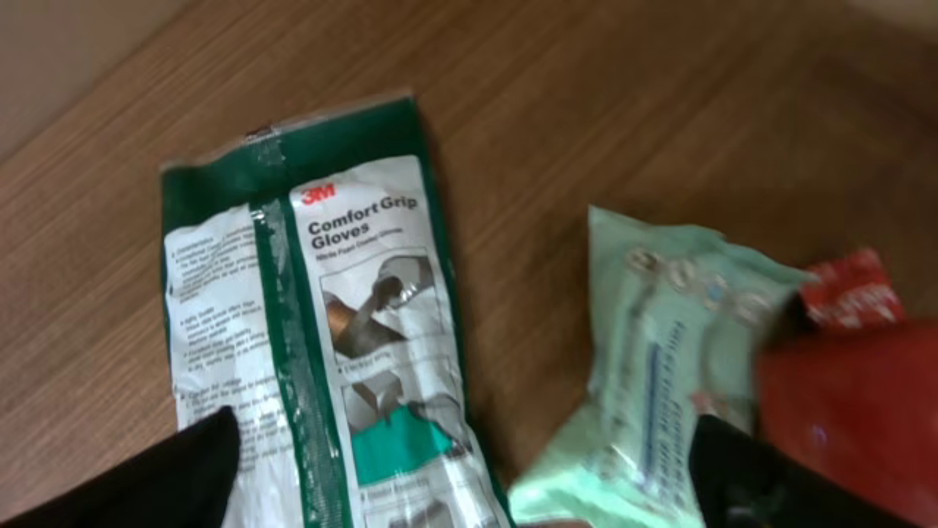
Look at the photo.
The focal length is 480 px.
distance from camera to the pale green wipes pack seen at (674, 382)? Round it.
17 centimeters
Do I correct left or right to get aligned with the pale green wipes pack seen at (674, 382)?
right
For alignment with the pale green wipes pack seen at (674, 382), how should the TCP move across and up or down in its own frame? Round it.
7 centimeters right, 4 centimeters down
